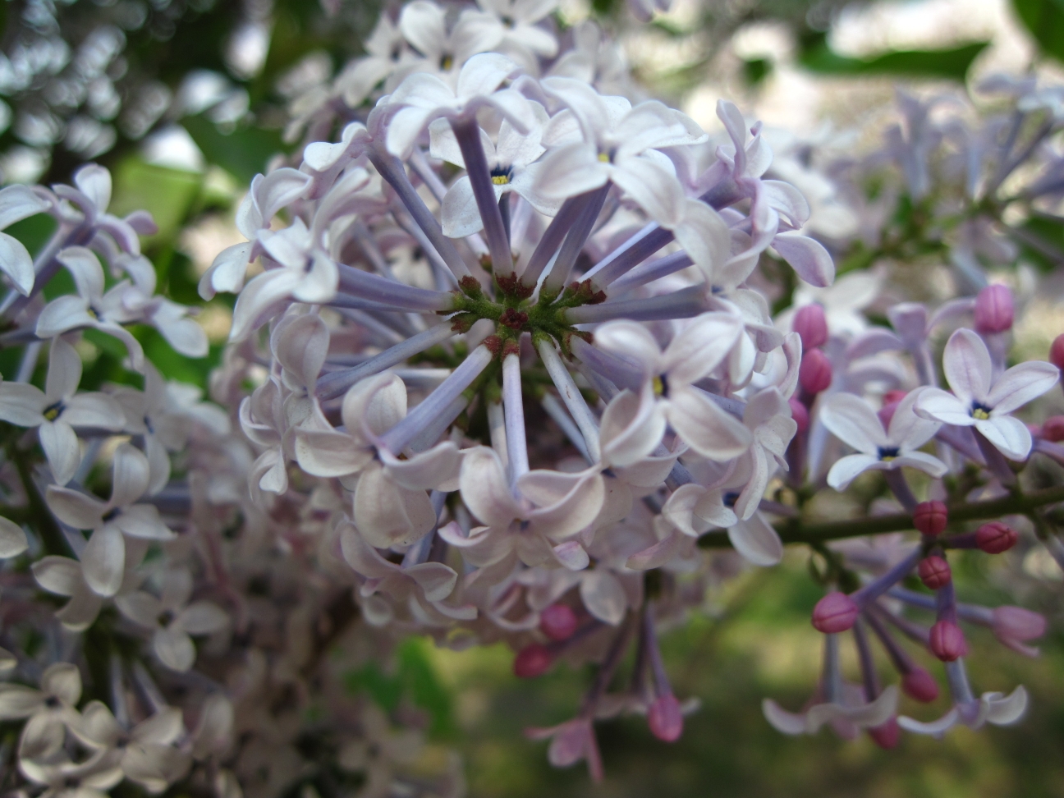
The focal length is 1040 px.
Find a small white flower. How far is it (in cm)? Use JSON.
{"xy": [111, 520], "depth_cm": 8.8}
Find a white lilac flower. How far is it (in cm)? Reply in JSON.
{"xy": [525, 512], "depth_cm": 6.9}
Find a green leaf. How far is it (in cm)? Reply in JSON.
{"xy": [890, 61], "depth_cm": 14.7}
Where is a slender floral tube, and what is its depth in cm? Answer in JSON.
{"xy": [483, 193], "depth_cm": 7.8}
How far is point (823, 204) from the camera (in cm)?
11.4
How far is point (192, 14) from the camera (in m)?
0.17
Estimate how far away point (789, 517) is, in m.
0.09
